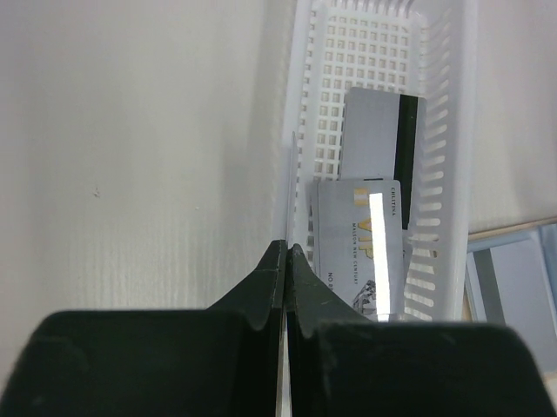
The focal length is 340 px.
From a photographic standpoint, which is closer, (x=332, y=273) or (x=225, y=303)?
(x=225, y=303)

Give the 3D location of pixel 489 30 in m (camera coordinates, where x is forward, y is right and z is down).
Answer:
(0.245, 0.150, -0.130)

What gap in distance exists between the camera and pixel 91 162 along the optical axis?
214 millimetres

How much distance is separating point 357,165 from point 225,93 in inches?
3.90

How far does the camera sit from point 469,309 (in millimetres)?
222

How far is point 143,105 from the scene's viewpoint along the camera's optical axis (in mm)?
219

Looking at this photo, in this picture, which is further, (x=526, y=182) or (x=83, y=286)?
(x=526, y=182)

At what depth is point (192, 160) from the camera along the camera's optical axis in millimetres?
220

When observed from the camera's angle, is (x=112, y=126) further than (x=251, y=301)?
Yes

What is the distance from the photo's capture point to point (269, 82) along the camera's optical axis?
8.96 inches

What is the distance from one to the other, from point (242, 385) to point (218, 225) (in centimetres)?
18.4

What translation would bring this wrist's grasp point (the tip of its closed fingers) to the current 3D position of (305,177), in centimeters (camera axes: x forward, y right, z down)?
(7.1, 1.4, -4.0)

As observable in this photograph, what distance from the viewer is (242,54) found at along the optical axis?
8.95 inches

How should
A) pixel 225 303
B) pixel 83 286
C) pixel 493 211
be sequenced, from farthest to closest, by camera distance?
pixel 493 211 → pixel 83 286 → pixel 225 303

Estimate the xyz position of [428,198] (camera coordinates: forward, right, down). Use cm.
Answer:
(21.9, 9.4, -0.7)

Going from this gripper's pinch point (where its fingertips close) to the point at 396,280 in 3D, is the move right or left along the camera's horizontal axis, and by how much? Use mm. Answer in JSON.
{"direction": "right", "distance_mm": 72}

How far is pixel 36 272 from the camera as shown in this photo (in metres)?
0.207

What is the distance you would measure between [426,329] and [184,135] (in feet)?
0.695

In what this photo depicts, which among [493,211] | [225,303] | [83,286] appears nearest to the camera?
[225,303]

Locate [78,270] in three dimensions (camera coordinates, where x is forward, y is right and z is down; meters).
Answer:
(0.209, -0.127, 0.038)

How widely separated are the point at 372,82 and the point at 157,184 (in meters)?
0.159

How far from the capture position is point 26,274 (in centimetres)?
20.6

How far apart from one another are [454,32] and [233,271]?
0.667 ft

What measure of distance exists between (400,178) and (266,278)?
0.154 meters

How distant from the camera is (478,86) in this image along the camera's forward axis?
9.48 inches

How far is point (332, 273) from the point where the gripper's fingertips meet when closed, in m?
0.074

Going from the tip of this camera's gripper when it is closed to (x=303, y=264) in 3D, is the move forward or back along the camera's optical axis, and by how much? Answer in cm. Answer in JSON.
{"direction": "back", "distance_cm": 3.4}
